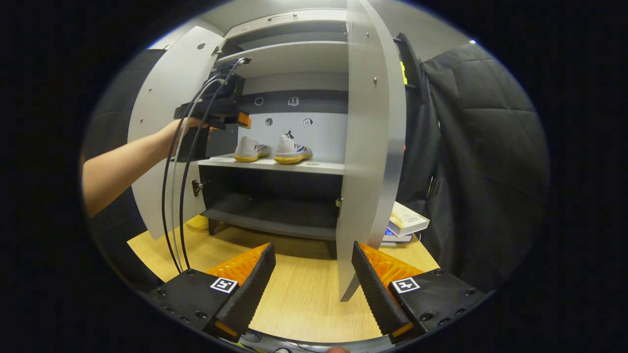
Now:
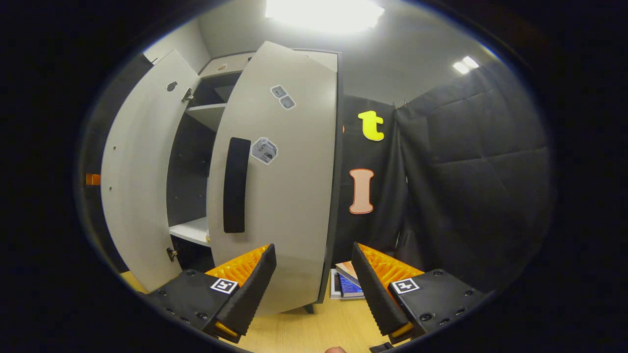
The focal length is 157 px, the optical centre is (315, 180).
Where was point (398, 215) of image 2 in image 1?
[431, 160]
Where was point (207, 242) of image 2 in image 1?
[236, 161]
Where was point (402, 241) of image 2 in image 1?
[434, 189]
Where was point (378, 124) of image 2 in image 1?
[405, 72]
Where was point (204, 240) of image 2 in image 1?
[233, 160]
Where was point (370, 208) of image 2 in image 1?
[404, 148]
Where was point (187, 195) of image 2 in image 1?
[219, 130]
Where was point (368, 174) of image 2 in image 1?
hidden
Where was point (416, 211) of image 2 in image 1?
[448, 157]
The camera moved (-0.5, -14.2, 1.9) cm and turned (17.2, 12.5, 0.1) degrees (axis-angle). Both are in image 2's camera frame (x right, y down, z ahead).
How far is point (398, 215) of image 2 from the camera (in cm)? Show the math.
Same point in image 1: (431, 160)
Lens distortion: too large to triangulate
Depth ≈ 87.9 cm
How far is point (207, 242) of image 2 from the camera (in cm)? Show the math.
Same point in image 1: (236, 161)
Lens distortion: too large to triangulate
Depth ≈ 32.1 cm
